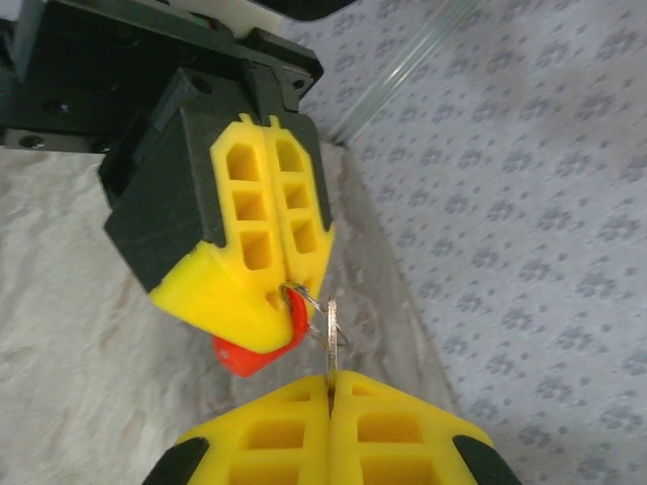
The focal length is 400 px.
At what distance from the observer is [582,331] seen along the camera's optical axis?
586 mm

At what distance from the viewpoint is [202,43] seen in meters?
0.104

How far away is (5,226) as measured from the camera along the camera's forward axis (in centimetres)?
41.8

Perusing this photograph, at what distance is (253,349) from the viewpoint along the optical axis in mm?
116

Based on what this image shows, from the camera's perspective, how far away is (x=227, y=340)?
0.117m

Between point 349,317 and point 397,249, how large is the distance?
247mm

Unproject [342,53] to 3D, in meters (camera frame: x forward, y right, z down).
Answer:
(0.767, 0.034, -0.371)

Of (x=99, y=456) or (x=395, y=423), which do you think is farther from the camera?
(x=99, y=456)

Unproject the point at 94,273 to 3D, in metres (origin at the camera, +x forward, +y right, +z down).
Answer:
(0.448, -0.263, 0.035)

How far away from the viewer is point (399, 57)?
0.816m

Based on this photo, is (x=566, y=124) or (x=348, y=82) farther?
(x=348, y=82)

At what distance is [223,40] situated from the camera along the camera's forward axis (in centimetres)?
11.2

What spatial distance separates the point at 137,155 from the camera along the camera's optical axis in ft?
0.394

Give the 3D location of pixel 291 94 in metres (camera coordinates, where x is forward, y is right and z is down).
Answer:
(0.126, -0.011, -0.048)

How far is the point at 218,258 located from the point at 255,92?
5.2 cm

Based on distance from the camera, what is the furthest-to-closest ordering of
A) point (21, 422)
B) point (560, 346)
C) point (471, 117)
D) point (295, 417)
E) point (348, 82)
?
1. point (348, 82)
2. point (471, 117)
3. point (560, 346)
4. point (21, 422)
5. point (295, 417)

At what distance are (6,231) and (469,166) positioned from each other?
69.9 centimetres

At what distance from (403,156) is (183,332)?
1.914ft

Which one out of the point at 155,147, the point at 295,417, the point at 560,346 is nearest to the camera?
the point at 295,417

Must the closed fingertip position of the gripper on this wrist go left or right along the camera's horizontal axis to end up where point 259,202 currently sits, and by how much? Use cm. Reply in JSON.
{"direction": "left", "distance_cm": 1.9}

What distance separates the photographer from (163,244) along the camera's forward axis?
4.14 inches

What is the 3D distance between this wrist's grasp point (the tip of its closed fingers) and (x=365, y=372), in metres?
0.552

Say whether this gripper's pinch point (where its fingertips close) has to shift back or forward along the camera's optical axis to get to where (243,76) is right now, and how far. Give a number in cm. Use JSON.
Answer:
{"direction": "forward", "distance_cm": 2.4}

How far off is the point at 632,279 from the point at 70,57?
2.208 feet

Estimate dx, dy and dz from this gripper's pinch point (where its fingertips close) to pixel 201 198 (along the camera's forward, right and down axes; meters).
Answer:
(0.000, -0.030, -0.046)

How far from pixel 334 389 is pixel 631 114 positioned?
2.213 ft

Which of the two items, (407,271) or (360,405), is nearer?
(360,405)
